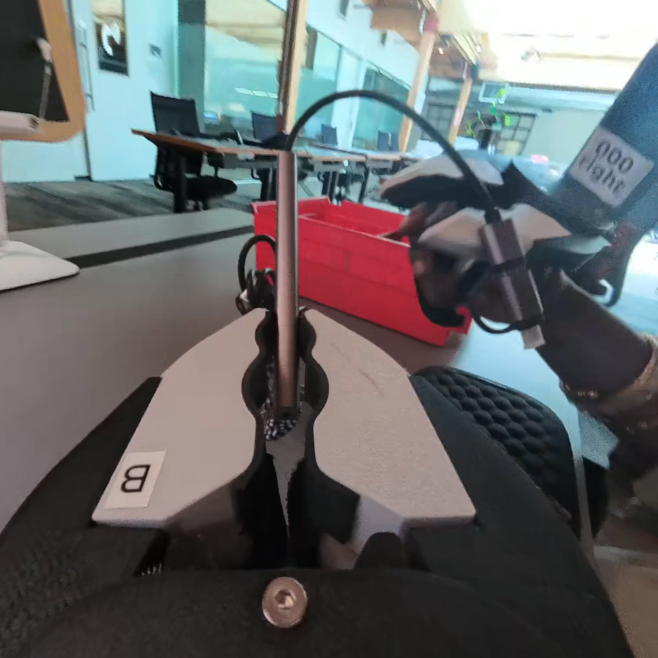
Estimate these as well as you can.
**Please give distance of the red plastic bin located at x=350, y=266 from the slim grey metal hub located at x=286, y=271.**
32.4 cm

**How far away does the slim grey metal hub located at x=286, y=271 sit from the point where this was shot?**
13.3 cm

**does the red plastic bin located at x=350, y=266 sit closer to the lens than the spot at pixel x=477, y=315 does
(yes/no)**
No

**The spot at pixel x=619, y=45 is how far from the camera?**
547.3 cm

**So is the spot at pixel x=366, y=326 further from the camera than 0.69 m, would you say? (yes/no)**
No

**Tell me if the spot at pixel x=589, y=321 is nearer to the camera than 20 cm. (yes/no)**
No

